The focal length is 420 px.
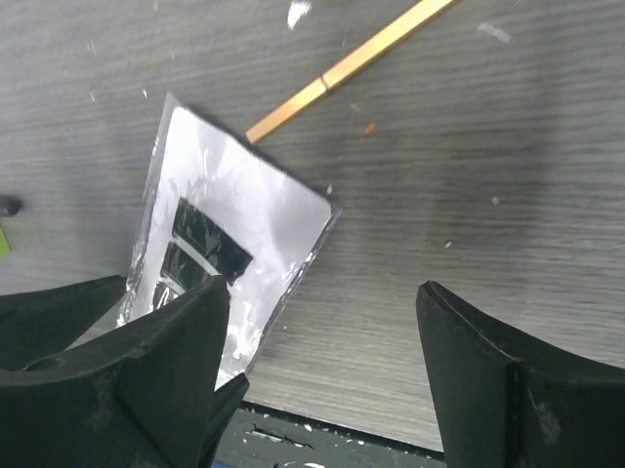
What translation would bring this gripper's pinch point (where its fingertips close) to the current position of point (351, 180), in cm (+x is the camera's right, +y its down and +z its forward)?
(1.1, -4.0, 1.1)

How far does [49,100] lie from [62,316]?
0.110m

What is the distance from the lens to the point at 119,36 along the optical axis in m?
0.183

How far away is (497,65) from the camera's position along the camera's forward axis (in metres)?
0.123

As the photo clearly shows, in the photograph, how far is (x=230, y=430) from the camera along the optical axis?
26.3 centimetres

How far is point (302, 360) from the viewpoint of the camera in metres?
0.210

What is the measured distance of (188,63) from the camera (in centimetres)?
17.2

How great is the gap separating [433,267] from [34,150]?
22.6 centimetres

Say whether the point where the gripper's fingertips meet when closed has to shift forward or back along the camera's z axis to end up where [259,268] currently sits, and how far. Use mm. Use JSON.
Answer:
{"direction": "forward", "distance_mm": 49}

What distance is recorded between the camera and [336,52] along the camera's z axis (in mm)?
143

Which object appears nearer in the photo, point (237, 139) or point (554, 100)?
point (554, 100)

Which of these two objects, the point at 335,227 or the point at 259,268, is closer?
the point at 335,227

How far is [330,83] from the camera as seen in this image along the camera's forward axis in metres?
0.148

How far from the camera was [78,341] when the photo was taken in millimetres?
293

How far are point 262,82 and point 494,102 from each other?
8.3 centimetres

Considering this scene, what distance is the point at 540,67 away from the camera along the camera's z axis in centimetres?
11.8

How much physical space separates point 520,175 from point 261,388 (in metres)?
0.175

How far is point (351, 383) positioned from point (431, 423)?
1.59 inches

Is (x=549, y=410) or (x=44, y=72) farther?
(x=44, y=72)

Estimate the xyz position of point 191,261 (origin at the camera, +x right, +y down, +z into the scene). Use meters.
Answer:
(-0.061, 0.014, 0.218)

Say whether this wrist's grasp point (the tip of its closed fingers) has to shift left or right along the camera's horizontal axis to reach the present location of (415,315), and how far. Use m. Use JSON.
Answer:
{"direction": "right", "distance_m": 0.039}

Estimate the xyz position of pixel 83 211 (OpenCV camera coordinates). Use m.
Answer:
(-0.130, -0.013, 0.244)

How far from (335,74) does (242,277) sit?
0.105 m

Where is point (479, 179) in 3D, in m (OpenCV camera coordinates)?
(0.056, -0.018, 0.138)

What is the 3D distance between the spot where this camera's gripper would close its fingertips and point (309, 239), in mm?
35

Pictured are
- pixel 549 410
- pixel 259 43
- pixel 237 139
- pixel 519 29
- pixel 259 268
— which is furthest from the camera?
pixel 259 268

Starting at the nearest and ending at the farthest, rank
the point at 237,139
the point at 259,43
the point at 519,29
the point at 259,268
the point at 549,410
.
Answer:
the point at 549,410 < the point at 519,29 < the point at 259,43 < the point at 237,139 < the point at 259,268
